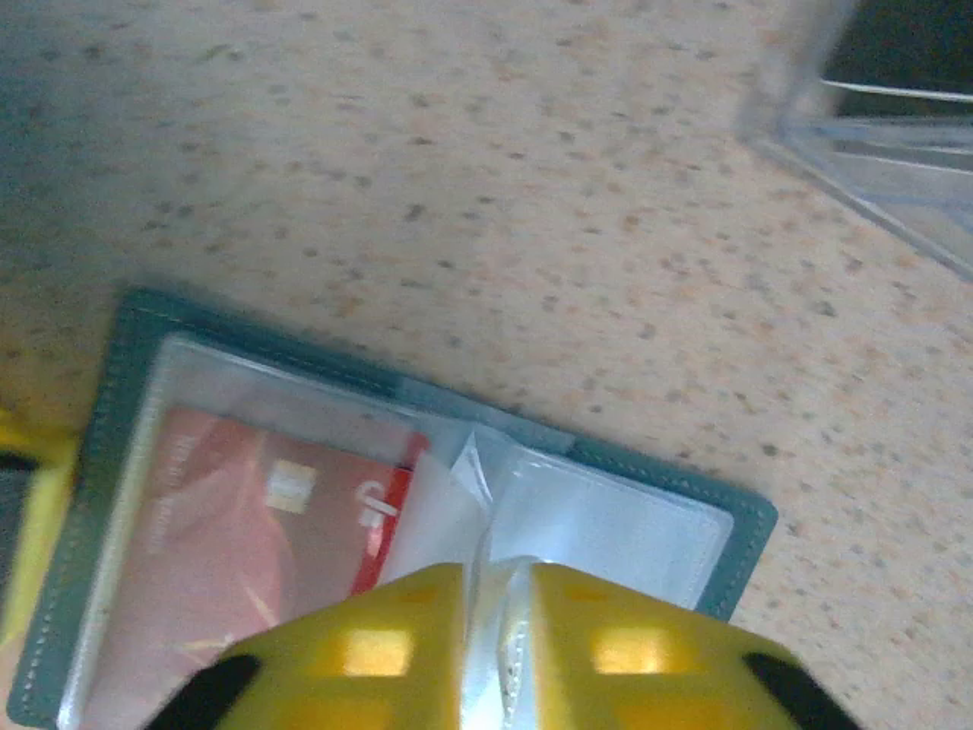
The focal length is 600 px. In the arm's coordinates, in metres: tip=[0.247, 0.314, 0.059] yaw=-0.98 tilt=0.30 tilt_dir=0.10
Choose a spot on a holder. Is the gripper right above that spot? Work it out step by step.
Holder: at (99, 458)
Where the gripper would land: (467, 482)
Gap right in the image ≈ -0.079 m
Gap up in the image ≈ 0.010 m
Image right, in the arm's axes = (cos(yaw), sin(yaw)) = (cos(-0.98), sin(-0.98)) = (0.557, -0.830)
Image up, in the arm's axes = (-sin(yaw), cos(yaw)) = (0.830, 0.557)
Move = gap right × image right + gap up × image up = -0.079 × (0.557, -0.830) + 0.010 × (0.830, 0.557) = (-0.036, 0.071) m
New position = tip + move = (0.247, 0.314) + (-0.036, 0.071) = (0.211, 0.385) m
Length of the move = √((-0.036)² + 0.071²) = 0.080 m
Lined up (within 0.02 m)? 0.080 ≥ 0.02, so no
